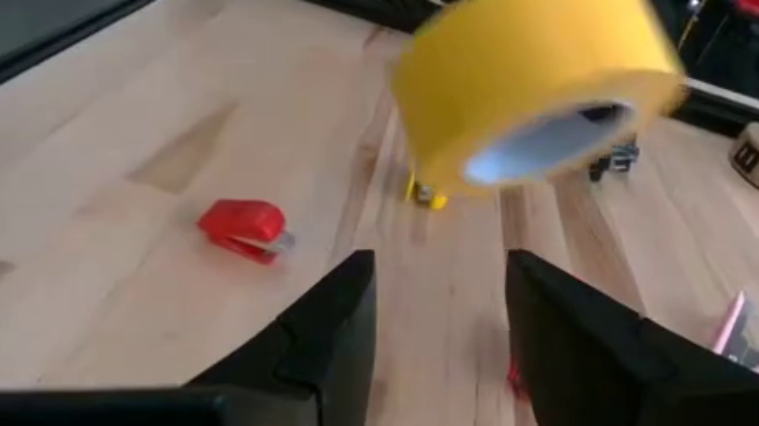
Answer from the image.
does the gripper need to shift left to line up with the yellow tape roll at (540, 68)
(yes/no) no
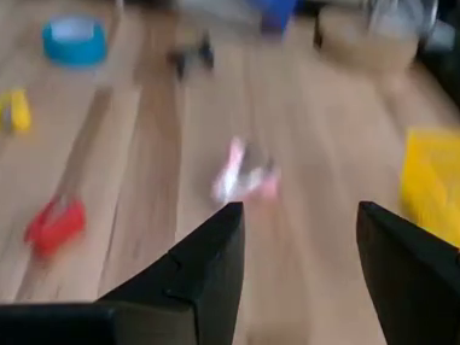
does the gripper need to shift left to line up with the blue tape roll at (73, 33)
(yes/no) yes
